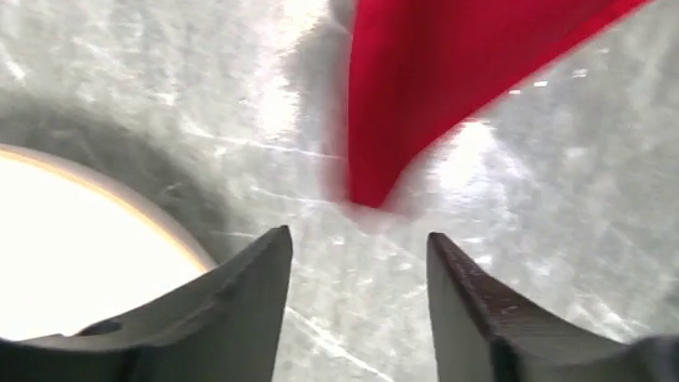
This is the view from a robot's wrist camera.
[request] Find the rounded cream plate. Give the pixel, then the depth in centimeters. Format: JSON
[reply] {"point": [53, 246], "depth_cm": 21.5}
